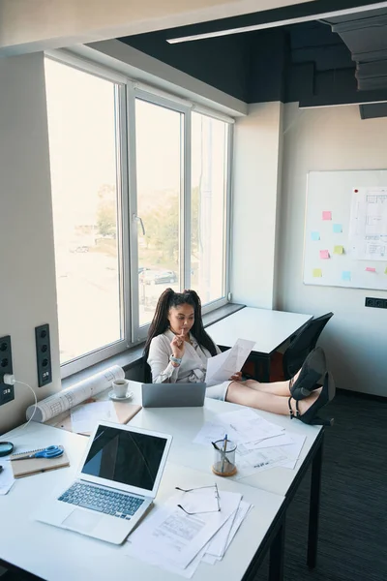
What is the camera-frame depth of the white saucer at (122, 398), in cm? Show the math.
Edge pixels: (108, 395), (132, 396)
True size across the view ≈ 11.9 cm
Size in the image = √((132 - 108)² + (396 - 395)²) = 24 px
Focal length ≈ 470 px
Depth = focal length · true size / size in the image = 470 · 11.9 / 24 = 233.0 cm
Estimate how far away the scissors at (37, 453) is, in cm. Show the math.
Edge pixels: (10, 460), (64, 449)
True size across the view ≈ 20.7 cm
Size in the image = √((64 - 10)² + (460 - 449)²) = 55 px
Depth = focal length · true size / size in the image = 470 · 20.7 / 55 = 176.9 cm
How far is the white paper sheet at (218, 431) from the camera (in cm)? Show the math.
Edge pixels: (193, 438), (238, 437)
True size across the view ≈ 18.9 cm
Size in the image = √((238 - 193)² + (438 - 437)²) = 45 px
Depth = focal length · true size / size in the image = 470 · 18.9 / 45 = 197.4 cm
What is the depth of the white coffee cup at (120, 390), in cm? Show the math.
Edge pixels: (120, 379), (120, 398)
True size across the view ≈ 9.5 cm
Size in the image = 398 - 379 = 19 px
Depth = focal length · true size / size in the image = 470 · 9.5 / 19 = 235.0 cm
